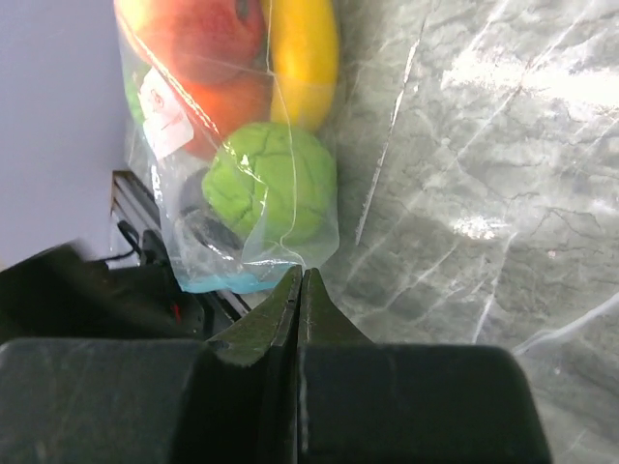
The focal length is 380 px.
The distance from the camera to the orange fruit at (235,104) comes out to 0.192 meters.
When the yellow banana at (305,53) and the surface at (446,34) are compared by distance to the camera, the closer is the surface at (446,34).
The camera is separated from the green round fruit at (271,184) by 0.187 meters.
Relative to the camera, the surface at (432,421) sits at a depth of 0.029 meters.
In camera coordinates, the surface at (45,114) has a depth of 0.535 meters.
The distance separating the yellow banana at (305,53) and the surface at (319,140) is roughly 0.044 meters.
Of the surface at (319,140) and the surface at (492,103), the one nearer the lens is the surface at (492,103).
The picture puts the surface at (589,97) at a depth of 0.129 meters.
